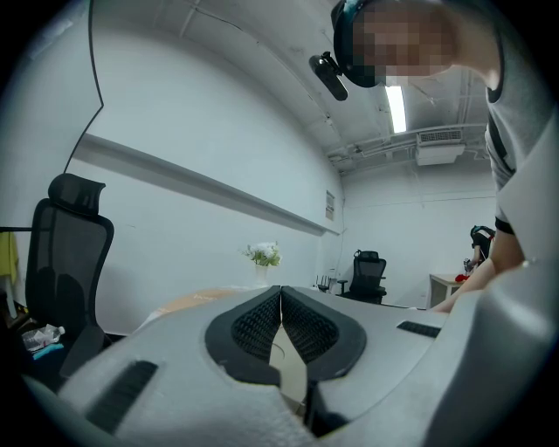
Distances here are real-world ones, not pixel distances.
Please compute the straight-line distance between pixel (350, 166) and pixel (213, 286). about 3.44 metres
How far back from the lens is pixel (353, 286)? about 1.80 metres
Need to know the nearer one: pixel (213, 286) or pixel (374, 179). pixel (213, 286)
Calculate the distance from pixel (374, 179) to pixel (353, 286). about 2.35 metres
